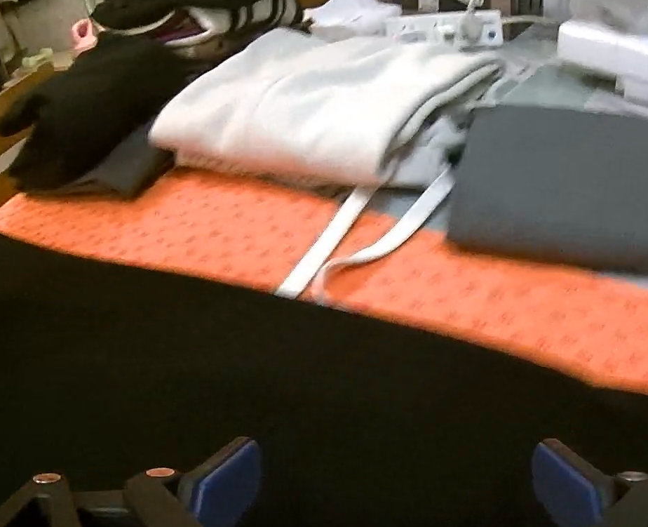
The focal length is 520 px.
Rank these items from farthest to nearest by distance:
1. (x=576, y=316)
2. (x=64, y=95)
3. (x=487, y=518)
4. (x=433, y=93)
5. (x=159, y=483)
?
(x=64, y=95)
(x=433, y=93)
(x=576, y=316)
(x=487, y=518)
(x=159, y=483)

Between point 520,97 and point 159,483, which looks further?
point 520,97

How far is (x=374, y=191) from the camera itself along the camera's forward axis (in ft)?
1.457

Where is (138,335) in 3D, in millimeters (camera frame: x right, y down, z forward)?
(-128, 46, 341)

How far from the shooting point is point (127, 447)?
27.3 centimetres

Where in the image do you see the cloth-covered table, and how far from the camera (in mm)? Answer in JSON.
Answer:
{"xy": [526, 307], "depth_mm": 335}

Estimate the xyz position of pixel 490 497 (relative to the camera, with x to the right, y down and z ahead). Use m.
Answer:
(0.070, 0.100, 0.202)

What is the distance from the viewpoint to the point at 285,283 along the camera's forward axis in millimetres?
386

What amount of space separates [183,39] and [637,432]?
2.017 ft

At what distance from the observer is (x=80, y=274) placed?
1.339 ft

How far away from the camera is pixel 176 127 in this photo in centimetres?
49.9

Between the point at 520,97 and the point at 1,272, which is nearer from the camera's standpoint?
the point at 1,272

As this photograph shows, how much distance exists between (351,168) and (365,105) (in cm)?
6.3

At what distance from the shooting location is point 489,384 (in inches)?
9.62

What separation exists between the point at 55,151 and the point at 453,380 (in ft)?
1.615

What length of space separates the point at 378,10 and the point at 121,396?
748mm

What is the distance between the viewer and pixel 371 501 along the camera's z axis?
0.706ft

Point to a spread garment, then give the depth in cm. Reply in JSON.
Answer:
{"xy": [245, 370], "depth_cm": 29.7}

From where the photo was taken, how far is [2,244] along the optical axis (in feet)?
1.557
